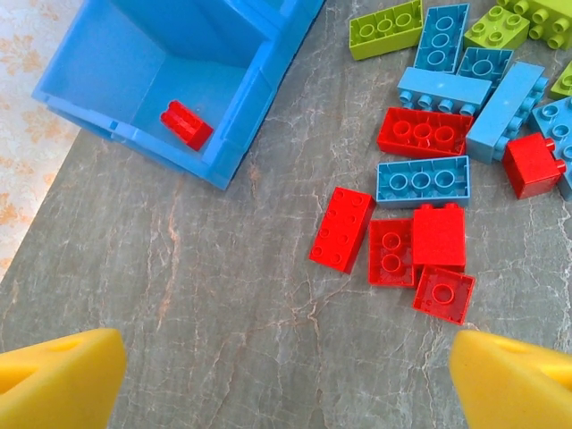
Suppose someone mistakenly exchanged the positions of the light blue brick near (438,182) and the red lego near (340,236). Would the light blue brick near (438,182) end up on the right or left of the red lego near (340,236) from this camera's view?
Answer:
Left
After a 90-degree counterclockwise rotation of the image, is the light blue brick near (438,182) positioned above or below the red lego near (340,236)?
Answer:
Above
Is there more horizontal room between the blue bin near (130,57) and the left edge of the photo than between it and the right edge?
Answer:
No
If a grasp were aimed at the exact centre of this view, on which side of the blue bin near (130,57) would the gripper close, right or left?
Answer:
Right
